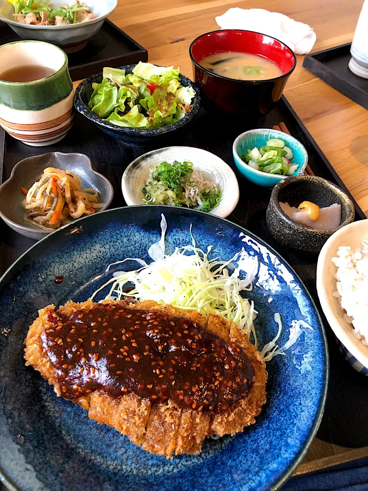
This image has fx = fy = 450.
**Question:** how far between the black salad bowl @ (134, 132) and the fried pork cutlet @ (156, 363)
(A) 6.3 inches (B) 9.4 inches
**Answer:** B

**Question:** which is deeper the black salad bowl @ (134, 132) or the fried pork cutlet
(A) the fried pork cutlet (B) the black salad bowl
**Answer:** B

**Question:** Which is the far one, the shredded cabbage @ (196, 287) or the small white bowl @ (199, 165)?
(A) the shredded cabbage (B) the small white bowl
**Answer:** B

**Question:** Would you say the spot at pixel (225, 282) or the spot at pixel (88, 397) is farther from the camera?
(A) the spot at pixel (225, 282) (B) the spot at pixel (88, 397)
**Answer:** A

**Question:** please estimate depth for the spot at pixel (92, 274)
(A) 14.8 inches (B) 9.7 inches
**Answer:** A

**Question:** So how far away from us is the spot at pixel (306, 366) in this picture?
(A) 2.6 inches (B) 12.1 inches (C) 26.0 inches (D) 5.6 inches
**Answer:** B

**Question:** How long would a straight line from the shredded cabbage @ (196, 287) to the small white bowl @ (199, 165) be?
(A) 3.0 inches (B) 5.5 inches
**Answer:** B

